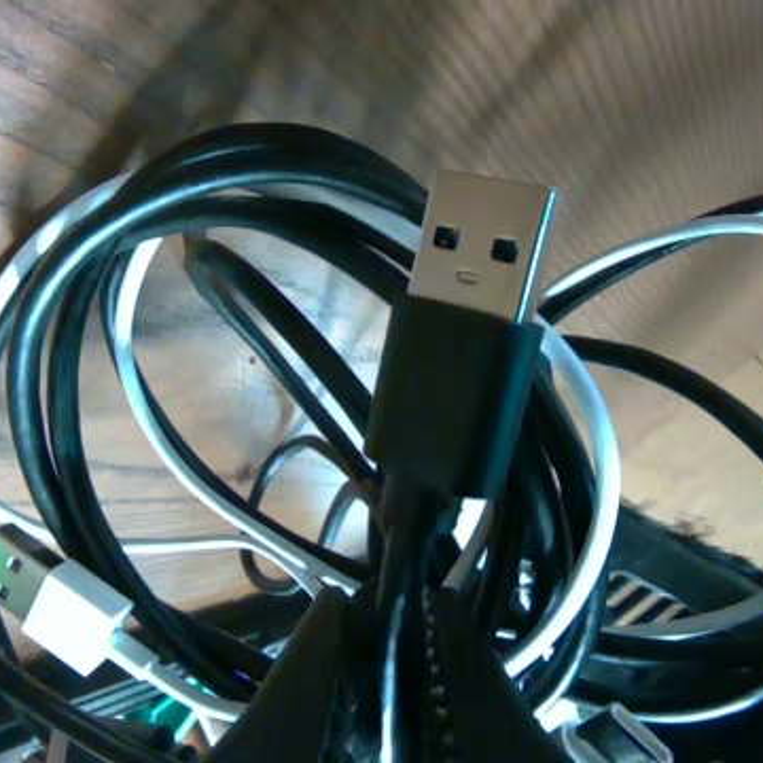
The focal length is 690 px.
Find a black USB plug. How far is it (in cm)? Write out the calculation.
Position in the image: (463, 340)
Endpoints: (432, 486), (497, 179)
Size in pixels = √((497 - 432)² + (486 - 179)²) = 314 px
Actual size ≈ 4.0 cm
Distance from the camera = focal length · actual size / size in pixels = 690 · 4.0 / 314 = 8.8 cm
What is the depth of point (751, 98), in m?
0.234
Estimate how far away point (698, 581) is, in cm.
13.2
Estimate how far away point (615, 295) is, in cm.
32.6
